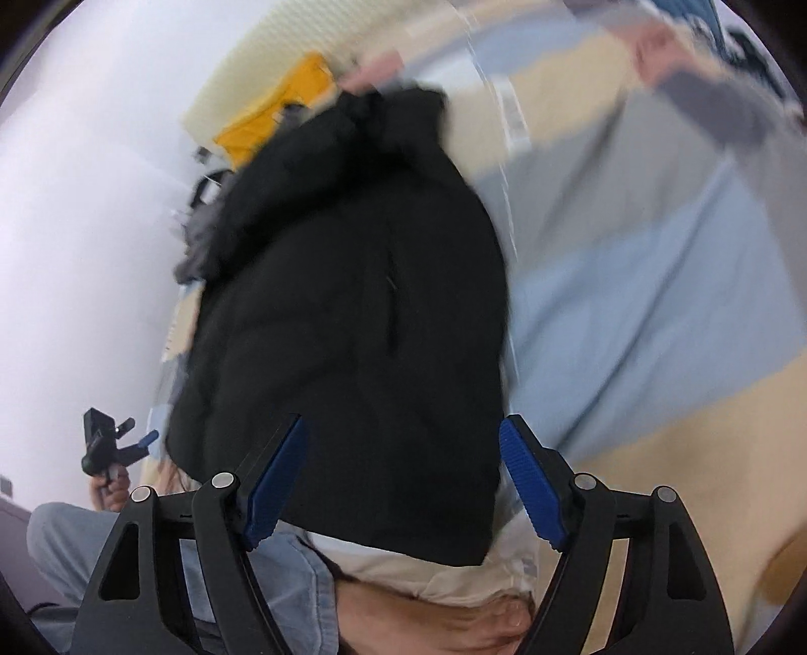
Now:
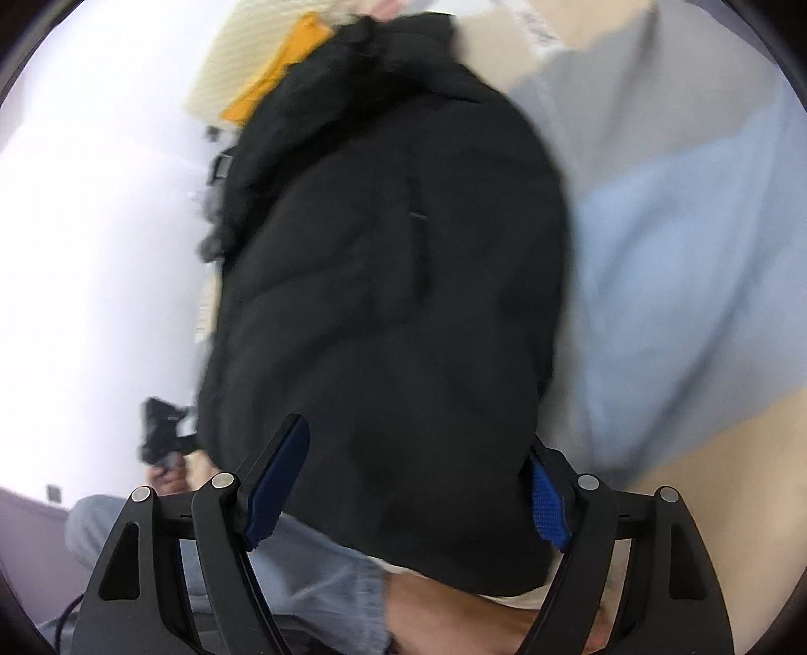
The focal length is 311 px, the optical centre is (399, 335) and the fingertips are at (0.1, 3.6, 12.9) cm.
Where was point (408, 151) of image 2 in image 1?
[388, 224]
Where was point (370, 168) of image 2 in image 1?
[356, 233]
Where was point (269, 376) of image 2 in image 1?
[260, 399]
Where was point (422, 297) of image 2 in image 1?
[391, 347]
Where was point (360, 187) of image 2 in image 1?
[347, 250]
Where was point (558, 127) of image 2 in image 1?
[508, 220]
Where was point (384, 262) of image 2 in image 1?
[363, 317]
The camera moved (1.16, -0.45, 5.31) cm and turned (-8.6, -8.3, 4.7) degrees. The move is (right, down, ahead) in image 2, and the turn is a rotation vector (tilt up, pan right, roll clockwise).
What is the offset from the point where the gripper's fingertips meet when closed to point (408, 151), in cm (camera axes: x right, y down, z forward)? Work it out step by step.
In image 1: (388, 224)
Lens distortion: too large to triangulate
Depth by eye ≈ 20.0 cm
Right of the camera ≈ 0.7 cm
Down from the camera ≈ -13.6 cm
From the fingertips = (right, down, depth) − fingertips = (0.7, -13.6, 20.0) − (0.1, 3.6, 12.9) = (0.6, -17.2, 7.1) cm
Between the fingers? no
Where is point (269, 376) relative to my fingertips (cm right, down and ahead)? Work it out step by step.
In image 1: (260, 399)
Lens distortion: too large to triangulate
Depth by eye ≈ 18.6 cm
Right of the camera ≈ -8.3 cm
Down from the camera ≈ 2.6 cm
From the fingertips = (right, down, depth) − fingertips = (-8.3, 2.6, 18.6) − (0.1, 3.6, 12.9) = (-8.4, -1.0, 5.7) cm
Between the fingers? no
